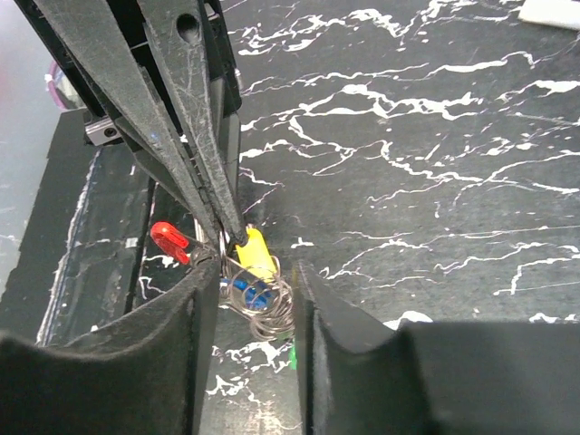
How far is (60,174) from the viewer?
0.381 meters

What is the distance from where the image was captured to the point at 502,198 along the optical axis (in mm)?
287

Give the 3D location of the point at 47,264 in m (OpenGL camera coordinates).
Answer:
(-0.211, -0.041, -0.330)

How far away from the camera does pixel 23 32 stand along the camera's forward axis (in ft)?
1.748

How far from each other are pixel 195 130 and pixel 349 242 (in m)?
0.178

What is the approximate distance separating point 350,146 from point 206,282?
244 millimetres

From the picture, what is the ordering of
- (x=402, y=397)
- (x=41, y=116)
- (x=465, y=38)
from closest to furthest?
(x=402, y=397)
(x=465, y=38)
(x=41, y=116)

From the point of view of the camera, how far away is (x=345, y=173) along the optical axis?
0.321 m

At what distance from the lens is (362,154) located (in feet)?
1.073

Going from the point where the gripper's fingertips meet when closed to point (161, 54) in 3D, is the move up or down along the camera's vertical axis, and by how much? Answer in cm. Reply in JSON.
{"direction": "up", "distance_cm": 7.5}

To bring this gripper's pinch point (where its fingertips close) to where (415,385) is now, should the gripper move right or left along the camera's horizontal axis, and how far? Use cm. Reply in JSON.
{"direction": "right", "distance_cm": 2.4}

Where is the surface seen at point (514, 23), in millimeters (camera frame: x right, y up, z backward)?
(205, 178, -367)

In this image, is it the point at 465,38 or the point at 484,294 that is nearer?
the point at 484,294

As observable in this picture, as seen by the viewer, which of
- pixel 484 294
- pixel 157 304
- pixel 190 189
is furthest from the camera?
pixel 484 294

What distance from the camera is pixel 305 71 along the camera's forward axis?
387 mm

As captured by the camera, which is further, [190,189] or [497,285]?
[497,285]

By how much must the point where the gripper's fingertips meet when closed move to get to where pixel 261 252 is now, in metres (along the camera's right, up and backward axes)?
(0.001, 0.004, -0.023)

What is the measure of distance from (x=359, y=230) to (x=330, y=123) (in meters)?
0.108

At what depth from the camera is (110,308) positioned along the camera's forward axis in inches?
11.90

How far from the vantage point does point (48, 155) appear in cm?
39.8

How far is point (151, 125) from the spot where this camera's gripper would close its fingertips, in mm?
63

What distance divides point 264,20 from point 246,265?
36.5 centimetres

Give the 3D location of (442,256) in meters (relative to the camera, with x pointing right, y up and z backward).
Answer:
(0.105, -0.027, -0.274)

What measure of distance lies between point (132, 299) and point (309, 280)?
22.8 centimetres

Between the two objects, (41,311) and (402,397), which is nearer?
(402,397)

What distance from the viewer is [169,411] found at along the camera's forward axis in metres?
0.070

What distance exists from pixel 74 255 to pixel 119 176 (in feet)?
0.275
